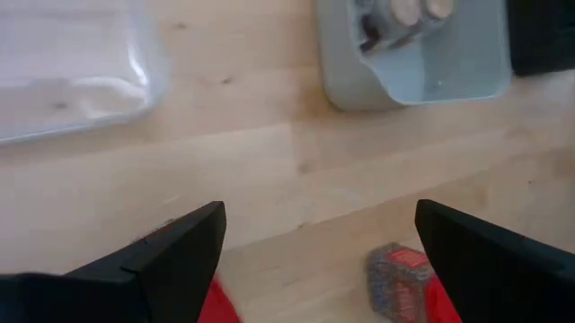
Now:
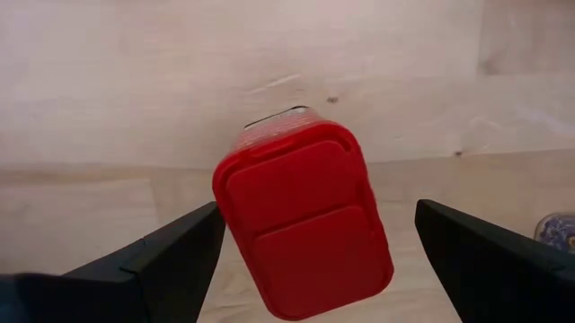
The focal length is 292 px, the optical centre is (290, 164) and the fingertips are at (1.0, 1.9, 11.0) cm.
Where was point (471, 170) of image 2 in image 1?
[314, 235]
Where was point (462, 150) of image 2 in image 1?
[302, 223]
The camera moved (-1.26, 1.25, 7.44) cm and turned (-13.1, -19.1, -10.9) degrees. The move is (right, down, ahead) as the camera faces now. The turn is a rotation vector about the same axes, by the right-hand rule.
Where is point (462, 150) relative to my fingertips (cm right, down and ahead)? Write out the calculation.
In image 1: (302, 223)
Lens distortion: small
With the camera's turn undone = (302, 223) rotated by (13.1, 19.1, 10.9) degrees = (397, 168)
Disparity in x = 397 - 462 = -65 px
Pixels from centre = 397 - 290 = 107 px
Depth = (focal length * move right - pixels from centre * move ahead) / disparity = (292 * (-1.26) - 107 * 7.44) / (-65) = (-367.92 - 796.08) / (-65) = -1164 / (-65) = 17.9 cm
Right of the camera = (x - centre x) * depth / focal length = (462 - 290) * 17.9 / 292 = 10.5 cm
Down from the camera = (y - centre y) * depth / focal length = (150 - 164) * 17.9 / 292 = -0.9 cm
From the fingertips = (right, down, depth) - fingertips = (10.5, -0.9, 17.9) - (1.0, 1.9, 11.0) = (9.5, -2.8, 6.9) cm
Between the fingers? no
